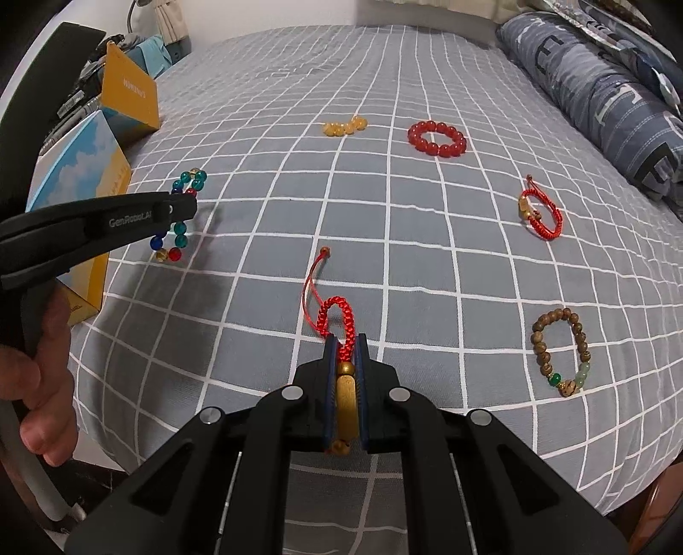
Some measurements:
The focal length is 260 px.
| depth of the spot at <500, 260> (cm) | 17.5 |
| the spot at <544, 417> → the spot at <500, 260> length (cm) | 11.9 |
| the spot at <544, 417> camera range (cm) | 11.3 |
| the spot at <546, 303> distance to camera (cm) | 15.6 |
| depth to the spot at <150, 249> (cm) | 19.0 |
